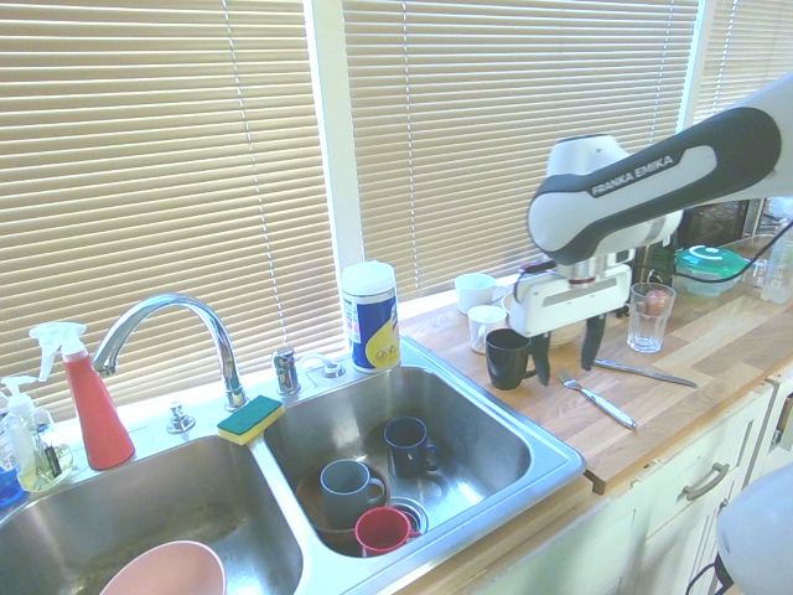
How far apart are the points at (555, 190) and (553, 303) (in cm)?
20.2
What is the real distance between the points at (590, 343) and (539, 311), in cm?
13.9
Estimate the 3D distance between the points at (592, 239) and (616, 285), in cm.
25.2
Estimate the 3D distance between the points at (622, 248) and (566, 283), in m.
0.125
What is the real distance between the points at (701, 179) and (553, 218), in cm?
14.8
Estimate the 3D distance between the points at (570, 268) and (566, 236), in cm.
14.8
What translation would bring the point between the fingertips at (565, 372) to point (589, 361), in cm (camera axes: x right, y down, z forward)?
3.8, -1.6, 0.5
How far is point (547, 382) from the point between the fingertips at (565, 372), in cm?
4.7
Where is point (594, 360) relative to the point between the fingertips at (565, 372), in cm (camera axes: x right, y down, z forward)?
4.5, -1.9, 0.2
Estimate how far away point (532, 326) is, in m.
0.667
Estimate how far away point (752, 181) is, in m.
0.376
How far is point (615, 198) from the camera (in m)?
0.460
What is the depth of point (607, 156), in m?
0.578
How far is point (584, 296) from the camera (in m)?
0.692
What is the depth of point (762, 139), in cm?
35.8
